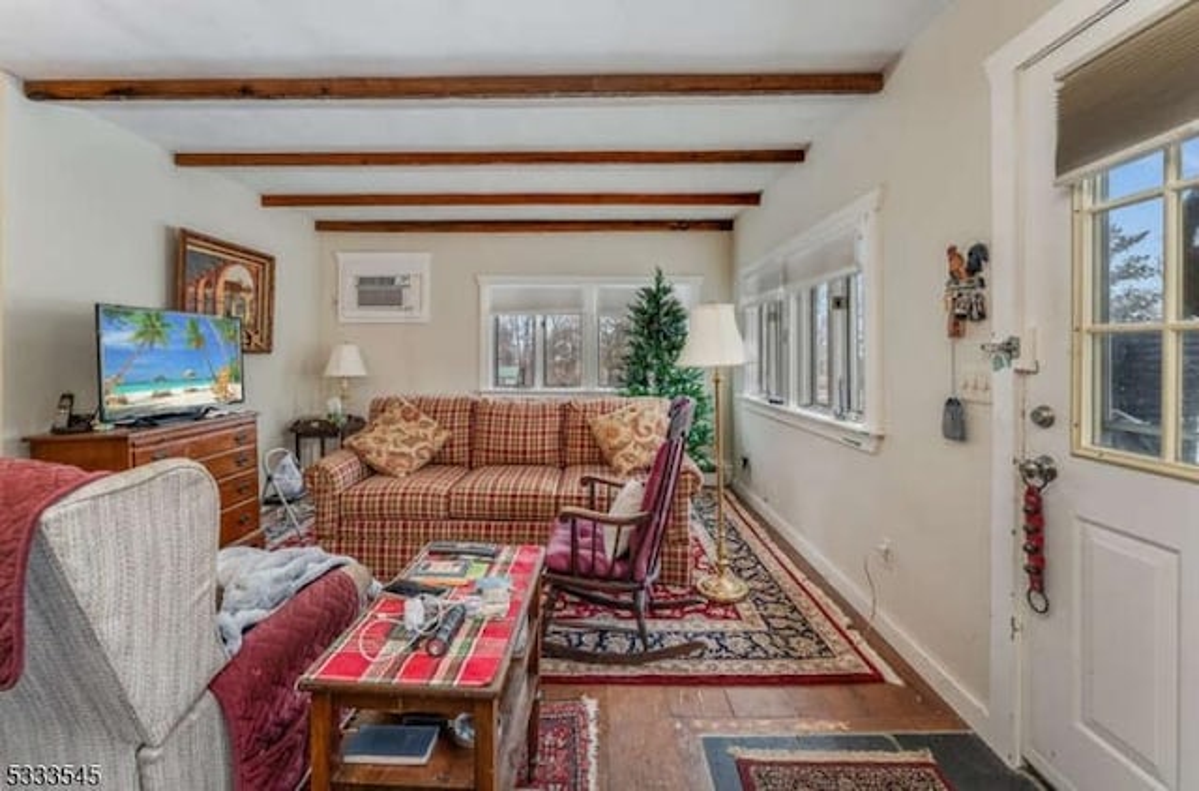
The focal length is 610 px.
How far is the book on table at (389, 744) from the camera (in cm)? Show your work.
Opposite edges: (341, 743), (436, 745)
Real span parallel to the image plane ≈ 21.2 cm
Apparent span = sqrt((436 - 341)^2 + (745 - 743)^2) = 95 px
Depth = focal length * real span / apparent span = 610 * 21.2 / 95 = 136.1 cm
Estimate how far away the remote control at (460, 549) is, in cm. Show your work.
Opposite edges: (427, 546), (501, 551)
Real span parallel to the image plane ≈ 25.5 cm
Apparent span = sqrt((501 - 427)^2 + (551 - 546)^2) = 74 px
Depth = focal length * real span / apparent span = 610 * 25.5 / 74 = 210.2 cm
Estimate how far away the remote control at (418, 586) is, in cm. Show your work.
Opposite edges: (386, 584), (443, 593)
Real span parallel to the image plane ≈ 16.3 cm
Apparent span = sqrt((443 - 386)^2 + (593 - 584)^2) = 58 px
Depth = focal length * real span / apparent span = 610 * 16.3 / 58 = 171.4 cm
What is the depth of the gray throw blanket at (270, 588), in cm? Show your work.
Opposite edges: (227, 653), (348, 558)
Real span parallel to the image plane ≈ 40.9 cm
Apparent span = sqrt((348 - 227)^2 + (653 - 558)^2) = 154 px
Depth = focal length * real span / apparent span = 610 * 40.9 / 154 = 162.0 cm
